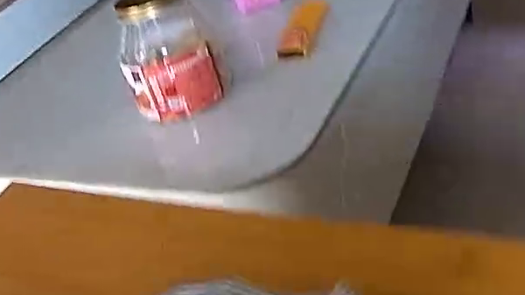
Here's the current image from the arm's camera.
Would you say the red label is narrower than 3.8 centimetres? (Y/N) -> N
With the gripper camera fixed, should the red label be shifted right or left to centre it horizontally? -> right
